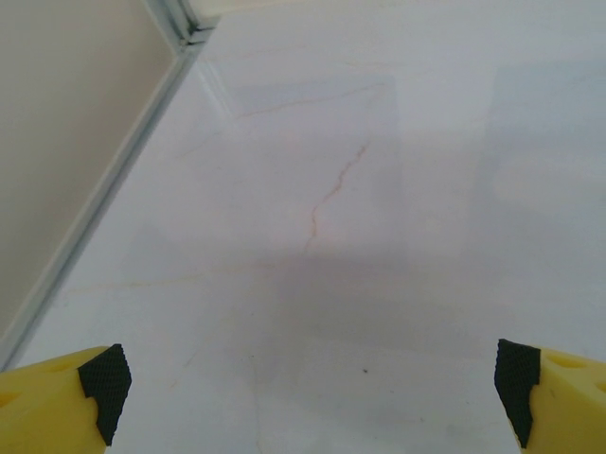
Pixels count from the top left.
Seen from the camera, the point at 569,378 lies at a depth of 7.0 cm.
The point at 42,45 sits 32.9 cm from the camera.
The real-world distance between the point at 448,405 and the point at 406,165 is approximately 15.0 cm.
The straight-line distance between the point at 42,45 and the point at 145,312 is 26.6 cm.
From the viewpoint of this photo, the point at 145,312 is 24.6 cm away.
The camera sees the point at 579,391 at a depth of 6.6 cm.
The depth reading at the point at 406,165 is 25.6 cm.
